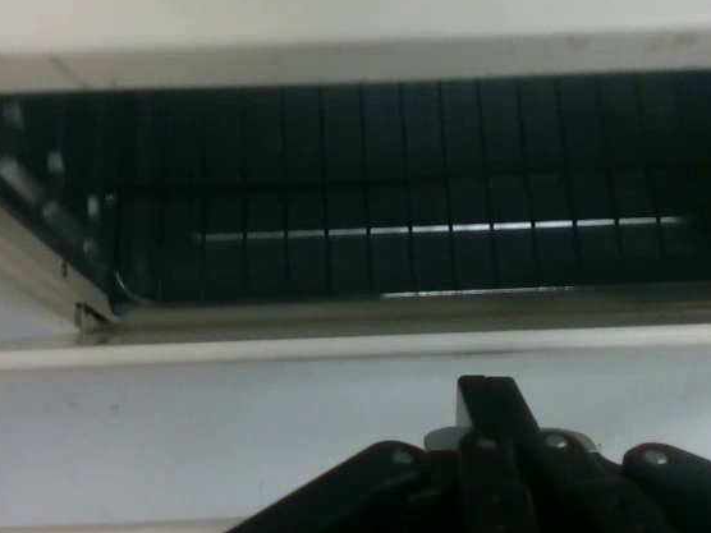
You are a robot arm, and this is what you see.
**What distance separates point (356,472) from the camera?
A: 6.9 centimetres
B: 12.8 centimetres
C: 23.6 centimetres**
B

**What distance separates point (549,177) from the camera?
A: 45.3 centimetres
B: 22.3 centimetres
C: 92.4 centimetres
D: 188.2 centimetres**
A

**What distance separates point (85,166) from the camera?
A: 164.2 centimetres
B: 37.4 centimetres
C: 78.3 centimetres**
B

